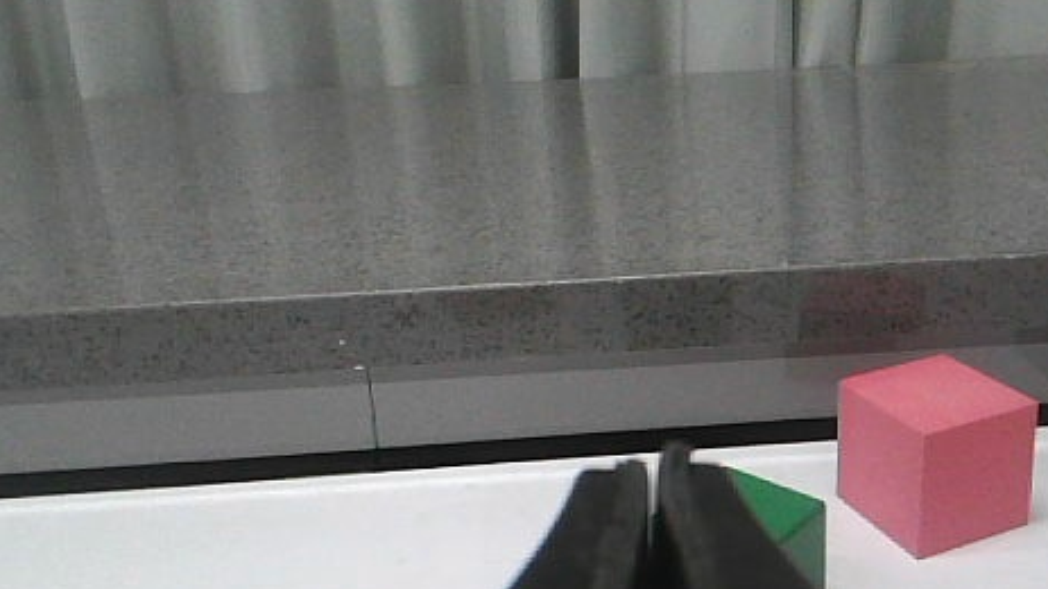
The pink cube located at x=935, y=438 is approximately 0.082 m in width.
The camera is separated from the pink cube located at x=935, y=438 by 0.458 m.
